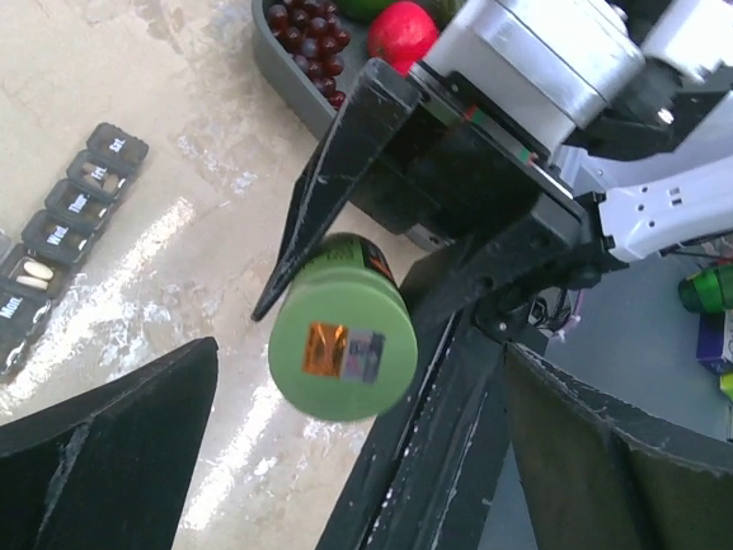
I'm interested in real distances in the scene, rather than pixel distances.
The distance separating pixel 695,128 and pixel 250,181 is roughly 35.4 centimeters.
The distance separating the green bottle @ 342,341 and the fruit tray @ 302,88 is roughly 35.7 centimeters.
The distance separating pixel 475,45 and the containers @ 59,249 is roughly 32.2 centimeters.
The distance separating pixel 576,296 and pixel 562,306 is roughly 3.6 centimeters.
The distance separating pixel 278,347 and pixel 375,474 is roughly 33.1 centimeters.
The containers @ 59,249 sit 35.3 centimeters from the camera.
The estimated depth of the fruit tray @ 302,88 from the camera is 45.7 centimeters.
